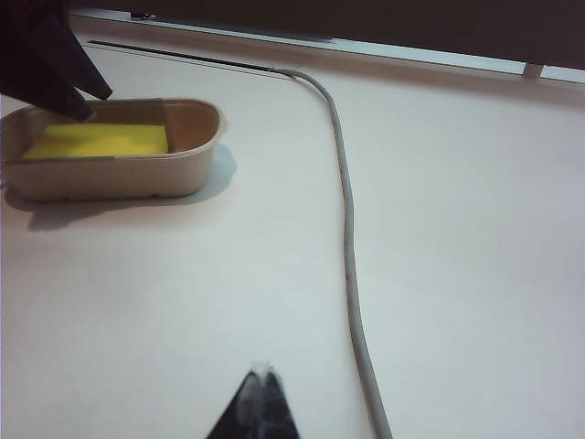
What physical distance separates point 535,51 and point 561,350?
481mm

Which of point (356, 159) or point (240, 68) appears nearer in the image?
point (356, 159)

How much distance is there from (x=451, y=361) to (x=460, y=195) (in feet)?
0.572

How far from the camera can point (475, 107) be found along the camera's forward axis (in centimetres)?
52.0

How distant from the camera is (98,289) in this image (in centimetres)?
27.3

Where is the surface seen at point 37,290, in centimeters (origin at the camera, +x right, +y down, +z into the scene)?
(-16.9, 4.7, 27.1)

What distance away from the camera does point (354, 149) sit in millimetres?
428

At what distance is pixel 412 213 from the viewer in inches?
13.57

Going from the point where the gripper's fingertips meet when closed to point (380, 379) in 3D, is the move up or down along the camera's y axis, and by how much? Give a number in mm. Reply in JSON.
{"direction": "down", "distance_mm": 50}

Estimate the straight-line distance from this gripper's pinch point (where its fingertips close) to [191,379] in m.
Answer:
0.146

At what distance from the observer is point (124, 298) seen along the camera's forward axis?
0.267 metres

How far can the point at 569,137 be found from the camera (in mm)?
458

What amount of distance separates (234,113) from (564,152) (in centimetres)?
35.9

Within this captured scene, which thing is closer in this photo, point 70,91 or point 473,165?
point 70,91

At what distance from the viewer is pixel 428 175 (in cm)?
39.2

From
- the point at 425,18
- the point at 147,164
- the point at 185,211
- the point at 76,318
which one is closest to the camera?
the point at 76,318

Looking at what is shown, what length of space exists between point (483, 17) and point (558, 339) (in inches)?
18.99

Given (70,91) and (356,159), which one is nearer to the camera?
(70,91)

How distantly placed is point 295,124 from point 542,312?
0.308 m

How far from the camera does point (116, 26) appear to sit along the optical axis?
0.787 m

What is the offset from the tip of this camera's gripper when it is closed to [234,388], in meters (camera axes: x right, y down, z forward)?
(-0.025, 0.053, 0.125)

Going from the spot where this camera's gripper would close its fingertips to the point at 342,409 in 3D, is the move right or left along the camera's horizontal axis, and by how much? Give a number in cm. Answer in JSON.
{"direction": "right", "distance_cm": 3.2}

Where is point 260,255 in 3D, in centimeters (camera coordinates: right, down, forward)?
(-2.7, 2.7, 30.1)

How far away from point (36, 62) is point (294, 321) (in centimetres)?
23.1

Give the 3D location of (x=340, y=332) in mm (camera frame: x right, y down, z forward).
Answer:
(26, 69, 250)

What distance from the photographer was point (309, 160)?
1.343ft

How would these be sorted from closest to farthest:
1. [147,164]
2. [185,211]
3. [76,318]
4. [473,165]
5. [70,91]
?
[76,318] < [70,91] < [147,164] < [185,211] < [473,165]
